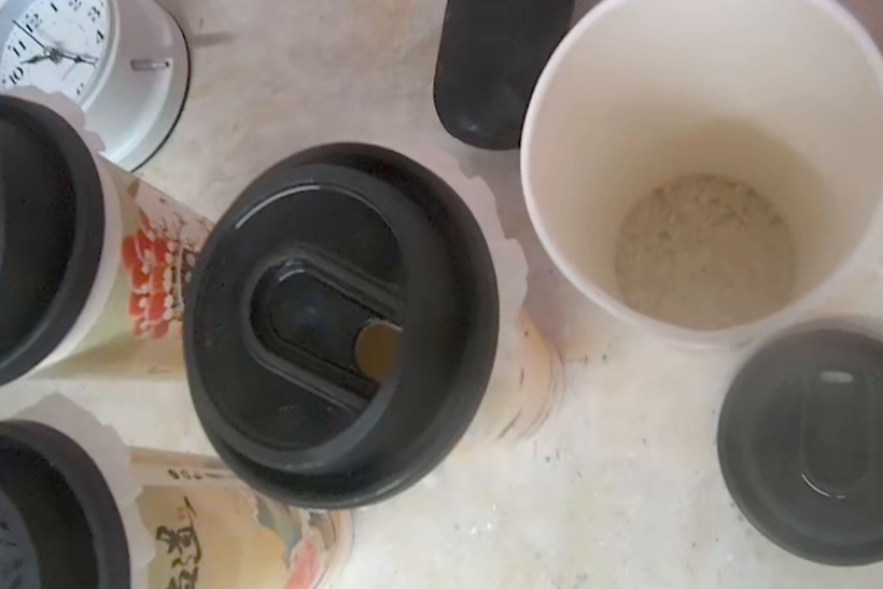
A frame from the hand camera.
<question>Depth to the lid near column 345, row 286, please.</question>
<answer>The camera is 17.9 cm from the lid near column 345, row 286.</answer>
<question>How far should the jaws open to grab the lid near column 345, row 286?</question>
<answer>The lid near column 345, row 286: about 8.1 cm.</answer>
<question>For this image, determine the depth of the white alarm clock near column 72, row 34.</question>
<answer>Approximately 42.4 cm.</answer>
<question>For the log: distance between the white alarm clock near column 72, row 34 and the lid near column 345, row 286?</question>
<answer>It comes to 34.8 cm.</answer>
